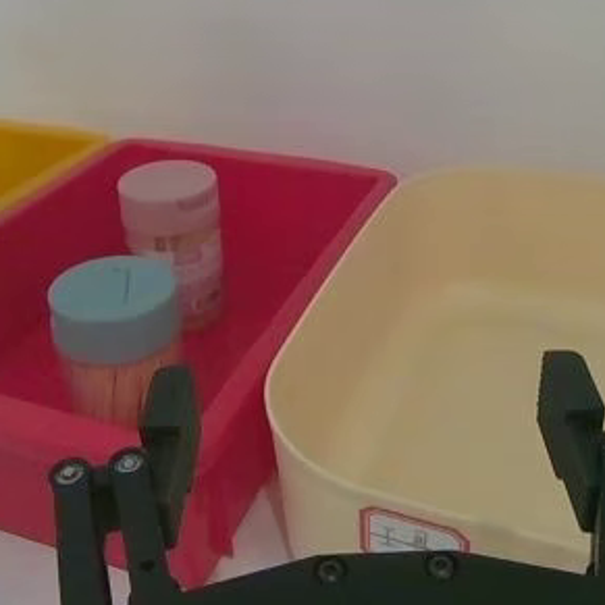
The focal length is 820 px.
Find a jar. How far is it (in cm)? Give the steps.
Position in the image: (113, 304)
Edges: (57, 347), (179, 335)
Size in the image = sqrt((179 - 57)^2 + (347 - 335)^2) = 123 px
Physical size: about 4.5 cm
Distance from the camera = focal length * physical size / size in the image = 820 * 4.5 / 123 = 30.0 cm
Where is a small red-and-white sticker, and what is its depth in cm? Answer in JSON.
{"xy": [385, 531], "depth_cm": 23.3}
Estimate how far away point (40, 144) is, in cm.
50.7
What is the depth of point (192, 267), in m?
0.393
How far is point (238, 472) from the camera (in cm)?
29.7
